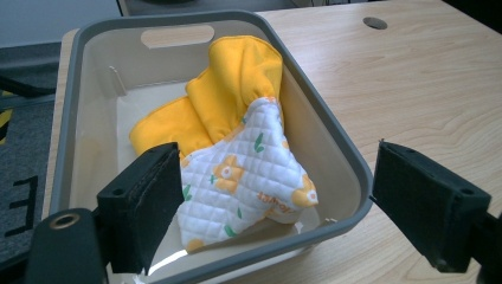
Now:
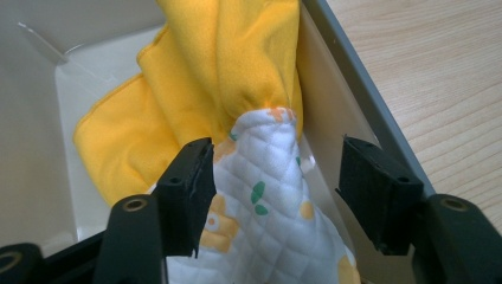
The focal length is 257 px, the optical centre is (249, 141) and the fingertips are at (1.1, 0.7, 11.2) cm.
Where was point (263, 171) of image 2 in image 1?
[262, 128]
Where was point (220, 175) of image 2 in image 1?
[235, 145]
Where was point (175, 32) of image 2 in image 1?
[217, 66]
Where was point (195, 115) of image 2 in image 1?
[221, 114]
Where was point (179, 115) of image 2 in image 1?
[210, 114]
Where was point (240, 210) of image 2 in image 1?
[246, 159]
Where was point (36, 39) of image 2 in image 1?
[115, 77]
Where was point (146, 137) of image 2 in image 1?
[183, 132]
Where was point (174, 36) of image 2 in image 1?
[215, 69]
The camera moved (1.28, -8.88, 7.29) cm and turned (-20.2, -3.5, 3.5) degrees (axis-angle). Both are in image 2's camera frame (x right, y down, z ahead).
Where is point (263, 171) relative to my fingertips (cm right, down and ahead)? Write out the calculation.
Match in image 1: (262, 128)
Lens distortion: small
With the camera's turn undone = (262, 128) rotated by (20.2, 3.5, -3.5) degrees = (276, 30)
Parallax in y = 30 - 171 = -141 px
Pixels from centre = 30 - 141 = -111 px
Depth = (focal length * move down - pixels from centre * move ahead) / parallax = (257 * (-8.88) - (-111) * 7.29) / (-141) = (-2282.16 - (-809.19)) / (-141) = -1472.97 / (-141) = 10.4 cm
Right of the camera = (x - centre x) * depth / focal length = (263 - 249) * 10.4 / 257 = 0.6 cm
Down from the camera = (y - centre y) * depth / focal length = (171 - 141) * 10.4 / 257 = 1.2 cm
Offset = (right, down, depth) - fingertips = (0.6, 1.2, 10.4) - (1.1, 0.7, 11.2) = (-0.5, 0.5, -0.8) cm
Between the fingers? yes
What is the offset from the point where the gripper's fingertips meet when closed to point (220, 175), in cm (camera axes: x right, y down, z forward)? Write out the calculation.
Match in image 1: (235, 145)
Lens distortion: small
With the camera's turn undone = (235, 145) rotated by (20.2, 3.5, -3.5) degrees = (248, 51)
Parallax in y = 51 - 175 = -124 px
Pixels from centre = 51 - 141 = -90 px
Depth = (focal length * move down - pixels from centre * move ahead) / parallax = (257 * (-8.88) - (-90) * 7.29) / (-124) = (-2282.16 - (-656.1)) / (-124) = -1626.06 / (-124) = 13.1 cm
Right of the camera = (x - centre x) * depth / focal length = (220 - 249) * 13.1 / 257 = -1.5 cm
Down from the camera = (y - centre y) * depth / focal length = (175 - 141) * 13.1 / 257 = 1.7 cm
Offset = (right, down, depth) - fingertips = (-1.5, 1.7, 13.1) - (1.1, 0.7, 11.2) = (-2.6, 1.0, 1.9) cm
Between the fingers? maybe
